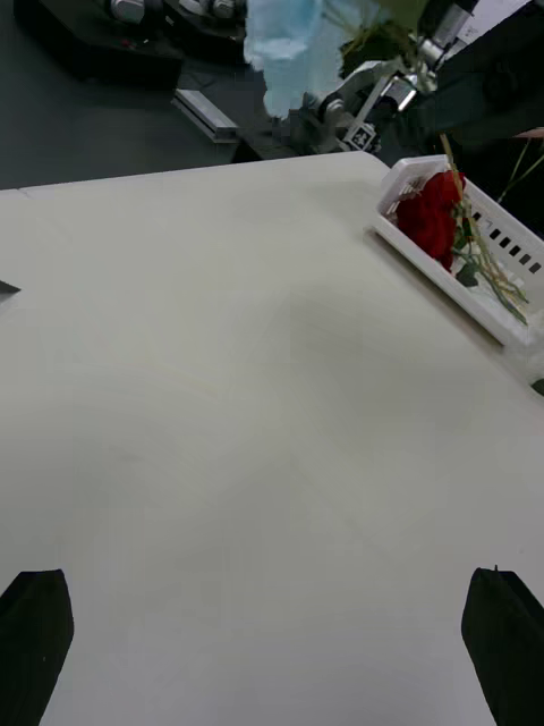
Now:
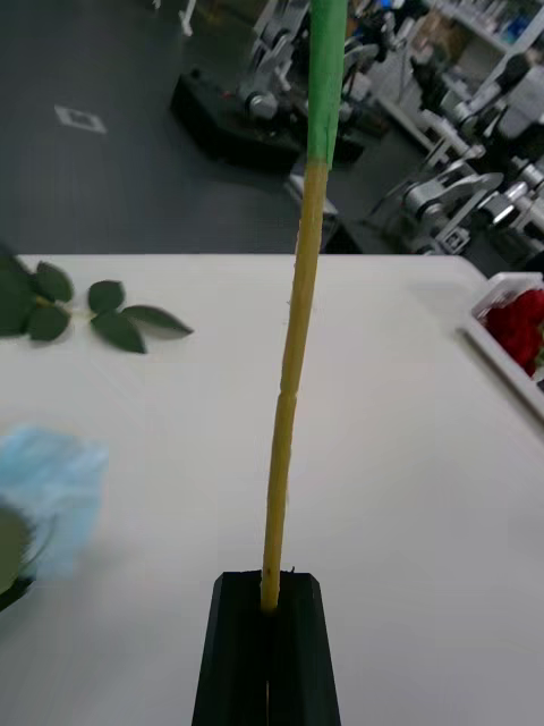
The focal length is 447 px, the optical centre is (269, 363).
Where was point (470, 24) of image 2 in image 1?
out of view
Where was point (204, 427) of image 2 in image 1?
[44, 412]
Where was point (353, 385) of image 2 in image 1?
[247, 316]
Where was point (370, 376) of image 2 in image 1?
[268, 302]
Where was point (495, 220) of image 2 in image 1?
[399, 108]
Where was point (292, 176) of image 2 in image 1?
[180, 90]
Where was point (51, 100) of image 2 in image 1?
out of view
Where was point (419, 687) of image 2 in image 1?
[358, 655]
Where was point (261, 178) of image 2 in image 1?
[144, 97]
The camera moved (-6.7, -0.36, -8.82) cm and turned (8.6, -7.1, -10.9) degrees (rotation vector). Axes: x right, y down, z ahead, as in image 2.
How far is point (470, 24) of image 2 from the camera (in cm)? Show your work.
Match in image 1: out of view, so can't triangulate
Depth ≈ 512.7 cm
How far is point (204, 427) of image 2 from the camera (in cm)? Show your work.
Match in image 1: (44, 412)
Lens distortion: small
Without the rotation = (44, 412) rotated by (-8.6, 7.1, 10.9) degrees = (95, 439)
Shift in x = 95 - 204 = -109 px
Pixels from centre = 95 - 269 = -174 px
Depth = (focal length · move right - pixels from centre · move ahead) / shift = (447 · (-6.7) - (-174) · (-8.82)) / (-109) = (-2994.9 - 1534.68) / (-109) = -4529.58 / (-109) = 41.6 cm
